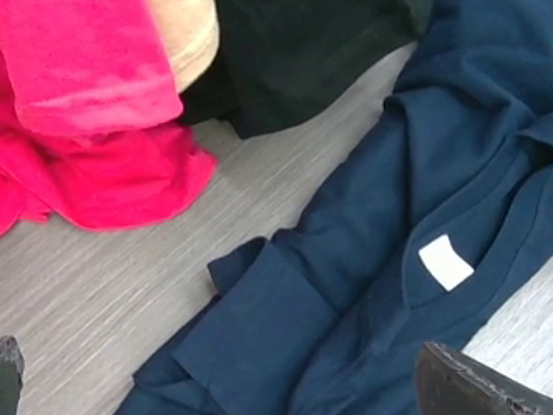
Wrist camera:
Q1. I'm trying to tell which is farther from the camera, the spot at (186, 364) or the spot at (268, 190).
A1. The spot at (268, 190)

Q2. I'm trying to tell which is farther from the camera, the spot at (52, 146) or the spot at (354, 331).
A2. The spot at (52, 146)

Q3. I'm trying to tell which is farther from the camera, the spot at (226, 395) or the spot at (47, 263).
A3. The spot at (47, 263)

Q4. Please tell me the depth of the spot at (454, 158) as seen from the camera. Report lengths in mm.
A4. Approximately 445 mm

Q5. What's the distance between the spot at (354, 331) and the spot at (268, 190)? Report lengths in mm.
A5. Approximately 148 mm

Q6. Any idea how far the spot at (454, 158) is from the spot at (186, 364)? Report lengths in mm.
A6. Approximately 221 mm

